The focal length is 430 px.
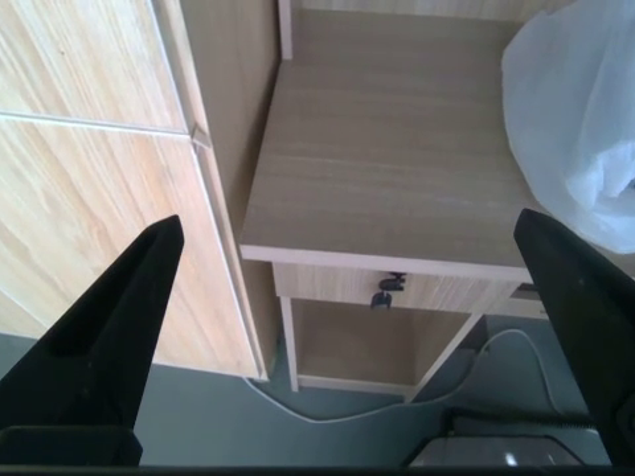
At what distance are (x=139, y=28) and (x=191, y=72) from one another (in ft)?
0.167

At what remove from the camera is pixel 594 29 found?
1.474 feet

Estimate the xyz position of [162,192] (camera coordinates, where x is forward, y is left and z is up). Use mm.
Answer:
(448, 160, 47)

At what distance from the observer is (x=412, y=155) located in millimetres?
521

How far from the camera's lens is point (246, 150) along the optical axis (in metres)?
0.533

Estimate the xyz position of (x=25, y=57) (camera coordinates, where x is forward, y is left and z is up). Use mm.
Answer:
(332, 225, 139)

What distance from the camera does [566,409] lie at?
1018 millimetres

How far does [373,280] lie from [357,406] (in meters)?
0.622

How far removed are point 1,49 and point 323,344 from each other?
0.794 m

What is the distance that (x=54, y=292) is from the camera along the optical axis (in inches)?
28.62

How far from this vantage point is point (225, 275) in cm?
58.1

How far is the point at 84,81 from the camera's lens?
0.342m

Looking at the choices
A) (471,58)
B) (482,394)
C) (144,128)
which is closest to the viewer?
(144,128)

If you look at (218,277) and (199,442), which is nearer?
(218,277)

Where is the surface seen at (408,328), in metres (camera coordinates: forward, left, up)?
(1.007, -0.208, -0.209)

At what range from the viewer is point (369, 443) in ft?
3.182

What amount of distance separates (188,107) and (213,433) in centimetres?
83.9

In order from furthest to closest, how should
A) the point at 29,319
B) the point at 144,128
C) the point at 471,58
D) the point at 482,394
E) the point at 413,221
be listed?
1. the point at 482,394
2. the point at 29,319
3. the point at 471,58
4. the point at 413,221
5. the point at 144,128

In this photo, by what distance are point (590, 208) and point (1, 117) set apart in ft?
1.778

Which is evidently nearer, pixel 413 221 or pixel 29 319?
pixel 413 221

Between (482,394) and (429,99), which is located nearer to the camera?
(429,99)

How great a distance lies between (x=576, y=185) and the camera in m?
0.404

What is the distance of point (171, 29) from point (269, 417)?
0.890 m
